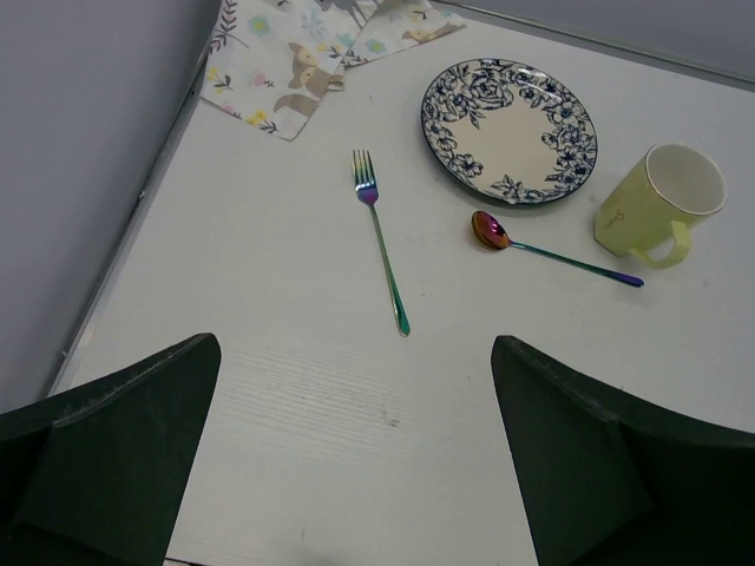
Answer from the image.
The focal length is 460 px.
> Put a dot at the midpoint of the iridescent spoon at (491, 235) and the fork at (366, 185): is the fork at (366, 185) to the dot's right or left?
Left.
> To give the iridescent spoon at (491, 235) more sideways clearance from the fork at (366, 185), which way should the iridescent spoon at (491, 235) be slid in the image, left or right?
Right.
